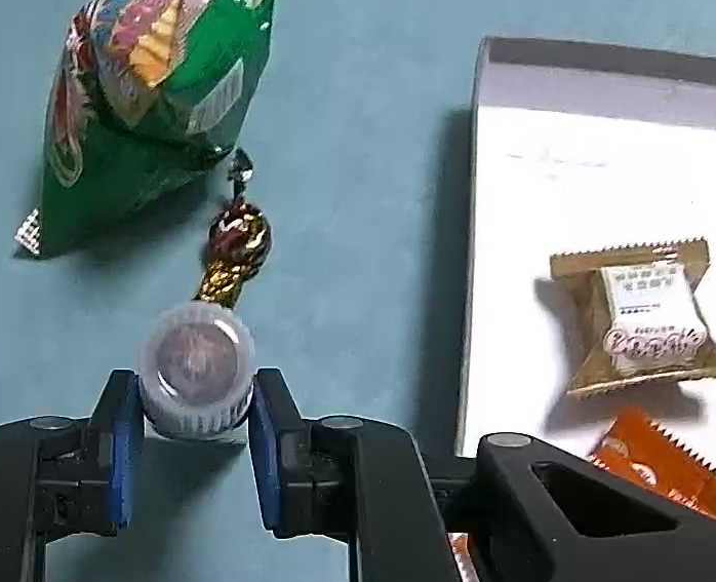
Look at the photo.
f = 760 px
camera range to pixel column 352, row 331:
270 millimeters
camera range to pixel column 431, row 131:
334 millimeters
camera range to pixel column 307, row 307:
276 millimeters
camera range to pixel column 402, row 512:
79 millimeters
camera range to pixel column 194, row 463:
237 millimeters
